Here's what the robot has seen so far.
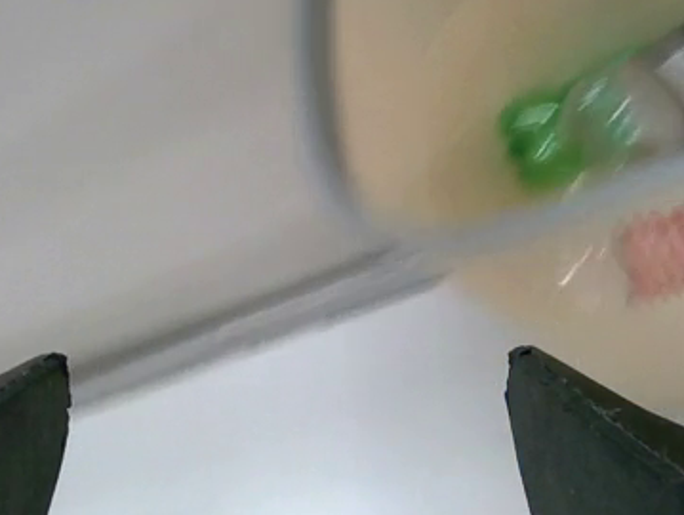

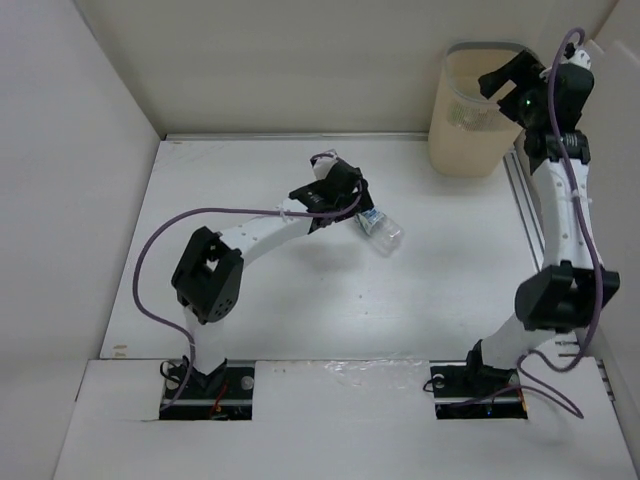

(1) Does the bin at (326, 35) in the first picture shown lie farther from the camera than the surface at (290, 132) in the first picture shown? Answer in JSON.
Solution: {"estimate": false}
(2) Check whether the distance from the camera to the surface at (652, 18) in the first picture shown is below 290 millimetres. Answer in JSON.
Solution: {"estimate": false}
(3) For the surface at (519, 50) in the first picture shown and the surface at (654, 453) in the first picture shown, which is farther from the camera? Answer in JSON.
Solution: {"estimate": "surface at (519, 50) in the first picture shown"}
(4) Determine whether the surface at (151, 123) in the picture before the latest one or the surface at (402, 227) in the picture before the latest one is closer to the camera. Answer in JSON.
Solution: {"estimate": "surface at (402, 227) in the picture before the latest one"}
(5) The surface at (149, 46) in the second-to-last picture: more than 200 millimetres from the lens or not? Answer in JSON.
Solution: {"estimate": true}
